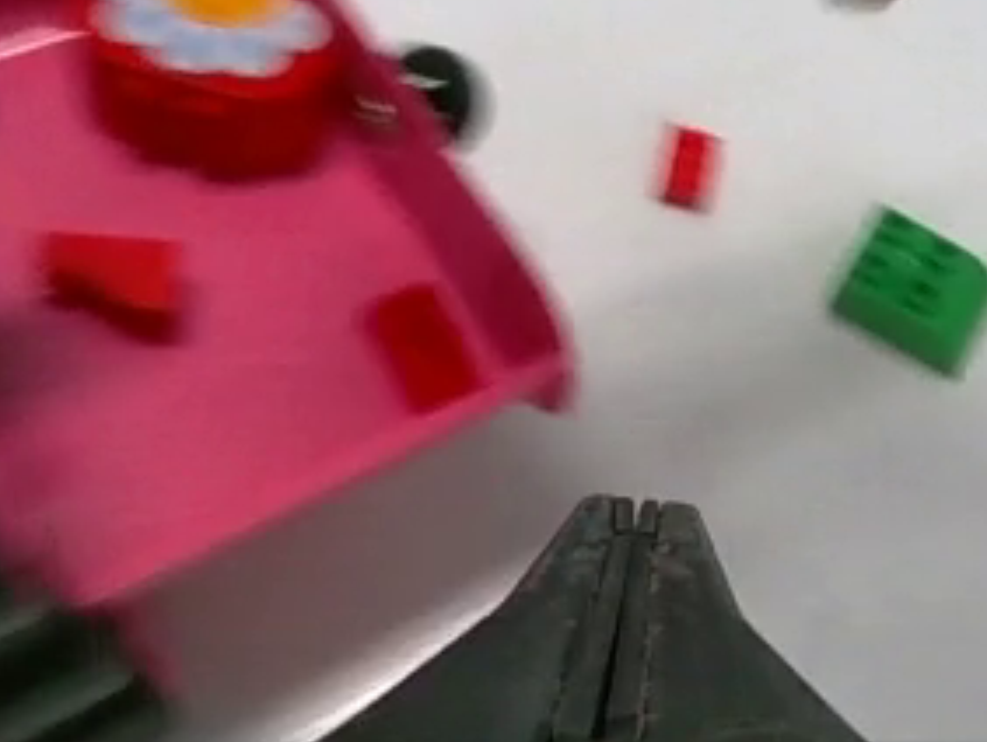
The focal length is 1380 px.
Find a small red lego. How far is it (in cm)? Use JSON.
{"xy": [127, 278], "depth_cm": 31.7}
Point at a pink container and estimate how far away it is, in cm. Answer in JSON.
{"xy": [103, 453], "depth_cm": 30.5}
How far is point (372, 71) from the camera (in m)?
0.338
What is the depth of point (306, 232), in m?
0.337
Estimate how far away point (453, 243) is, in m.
0.330
